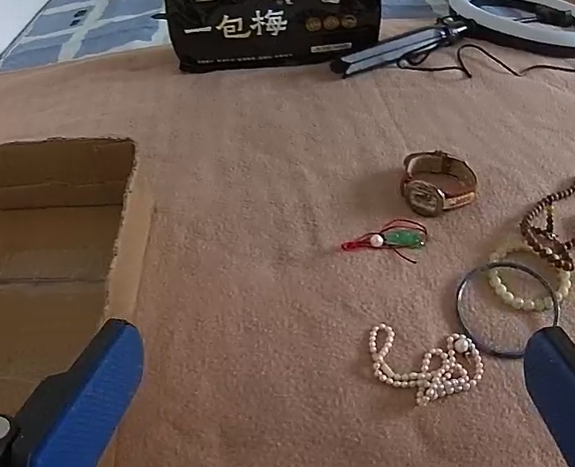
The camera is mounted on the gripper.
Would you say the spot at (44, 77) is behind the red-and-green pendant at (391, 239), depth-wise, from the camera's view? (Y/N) Y
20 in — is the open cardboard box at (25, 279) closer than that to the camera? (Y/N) Y
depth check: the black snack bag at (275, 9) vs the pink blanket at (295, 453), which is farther black snack bag
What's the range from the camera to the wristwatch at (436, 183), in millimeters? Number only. 381
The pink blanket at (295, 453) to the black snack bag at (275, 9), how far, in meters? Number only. 0.434
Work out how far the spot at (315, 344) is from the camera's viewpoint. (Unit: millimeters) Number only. 285
